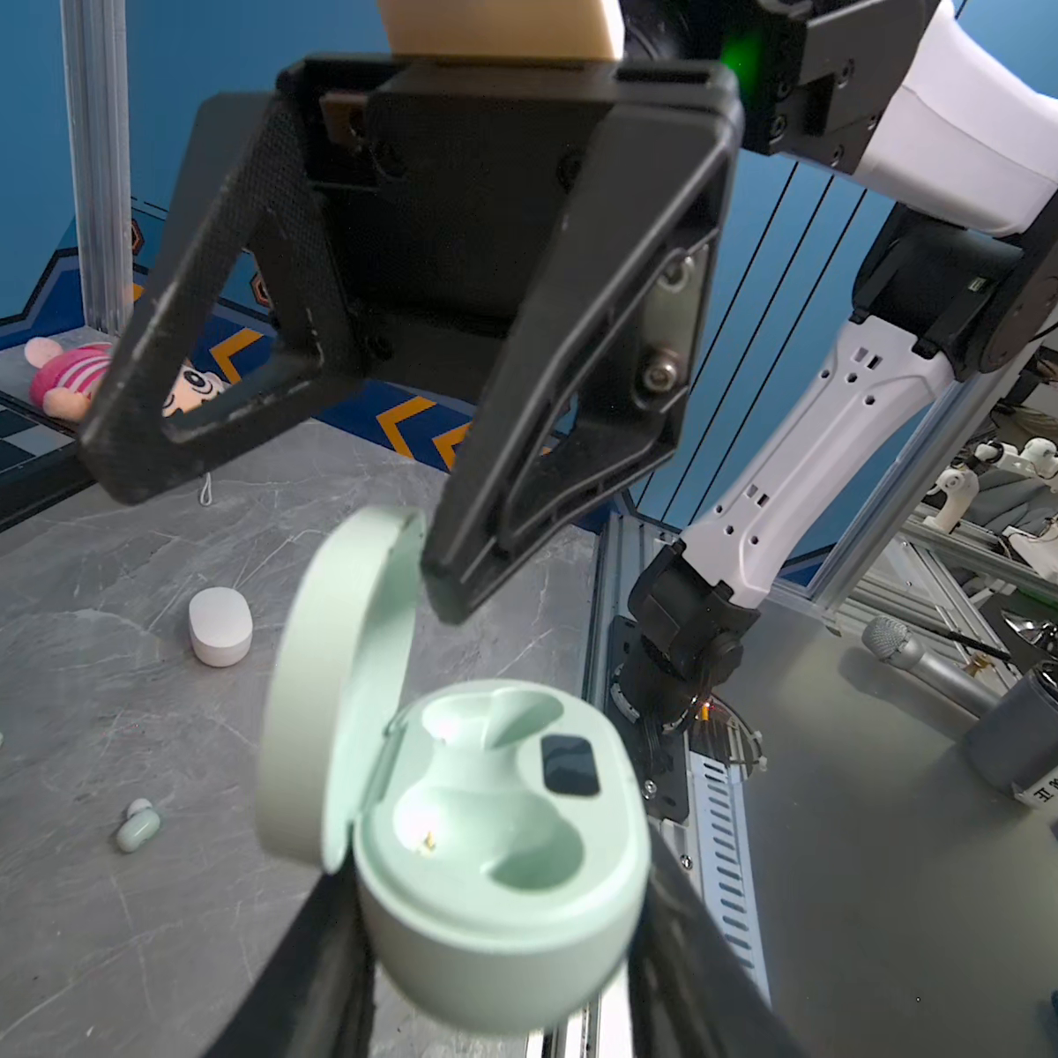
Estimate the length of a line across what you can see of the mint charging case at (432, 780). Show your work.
Physical span ≈ 5.4 cm
Endpoints: (288, 619), (609, 977)
Span in pixels = √((609 - 288)² + (977 - 619)²) = 481 px
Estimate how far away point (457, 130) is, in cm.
11.5
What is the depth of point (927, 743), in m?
0.620
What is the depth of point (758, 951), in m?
0.394
